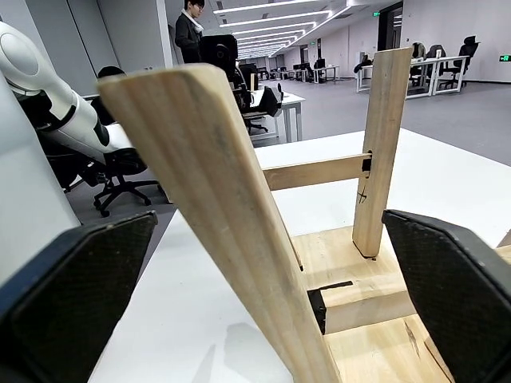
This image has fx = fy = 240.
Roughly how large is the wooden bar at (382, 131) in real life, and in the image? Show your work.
Real span ~ 21.8 cm
Edge pixels: (367, 257), (393, 50)
Apparent span = sqrt((393 - 367)**2 + (257 - 50)**2) = 209 px
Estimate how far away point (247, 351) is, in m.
0.236
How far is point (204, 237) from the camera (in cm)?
8.6
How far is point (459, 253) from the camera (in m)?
0.060
